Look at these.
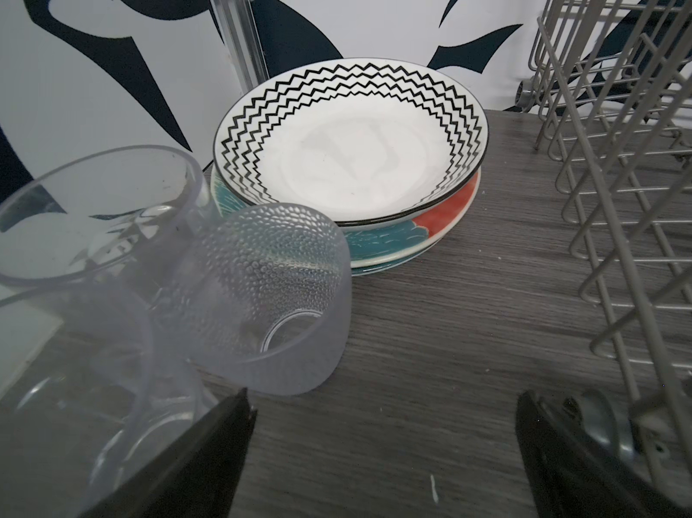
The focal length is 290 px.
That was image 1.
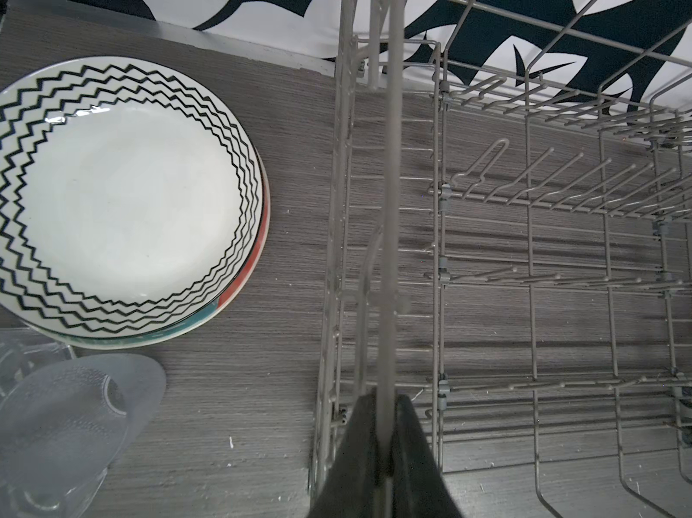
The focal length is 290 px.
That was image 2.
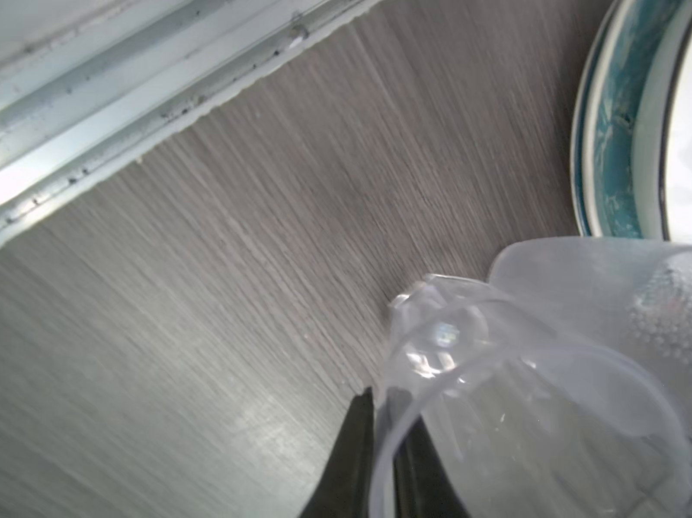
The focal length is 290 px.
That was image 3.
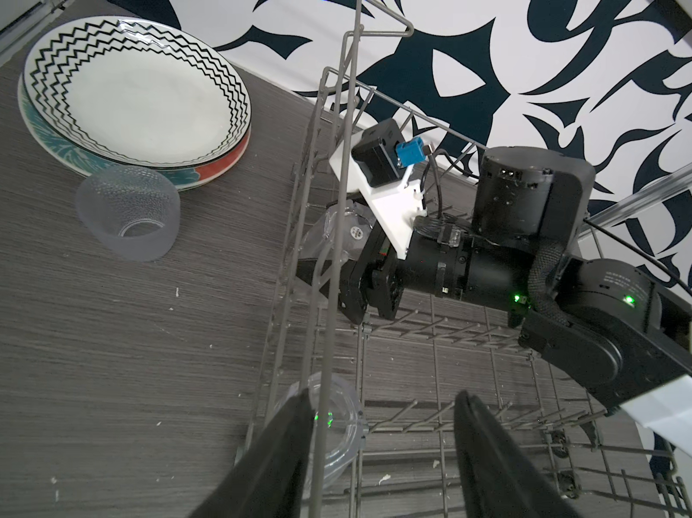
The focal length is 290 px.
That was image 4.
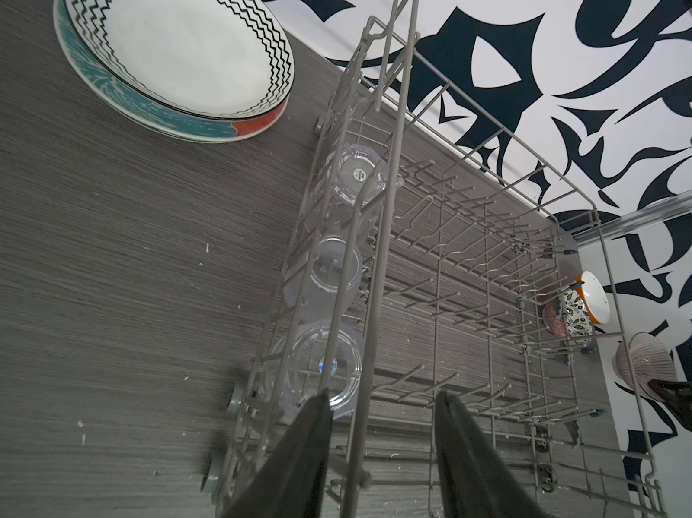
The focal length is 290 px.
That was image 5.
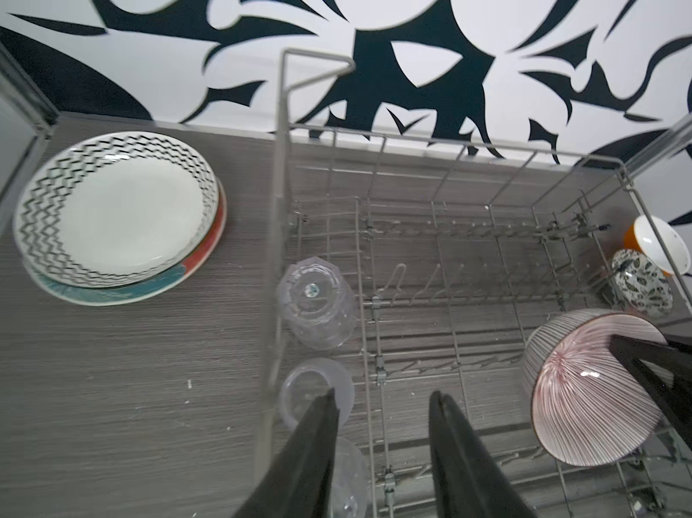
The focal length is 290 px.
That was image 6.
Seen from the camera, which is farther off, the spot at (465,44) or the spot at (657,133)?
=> the spot at (657,133)
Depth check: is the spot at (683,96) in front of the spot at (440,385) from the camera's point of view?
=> no
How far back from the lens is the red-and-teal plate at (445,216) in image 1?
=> ~17.3 cm
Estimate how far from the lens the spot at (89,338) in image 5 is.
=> ~26.6 cm
